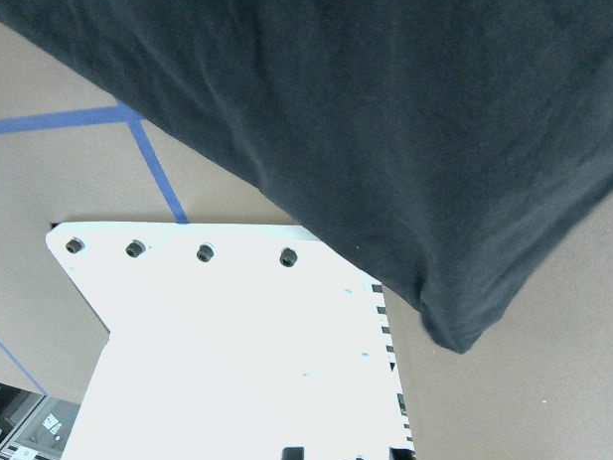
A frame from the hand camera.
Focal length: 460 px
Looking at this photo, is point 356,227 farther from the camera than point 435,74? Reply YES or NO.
YES
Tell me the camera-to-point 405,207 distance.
approximately 0.218 m
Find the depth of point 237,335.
approximately 0.338 m
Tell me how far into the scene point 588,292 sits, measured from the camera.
approximately 0.234 m
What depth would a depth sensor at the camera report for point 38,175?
approximately 0.324 m
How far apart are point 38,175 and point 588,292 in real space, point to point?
approximately 0.353 m
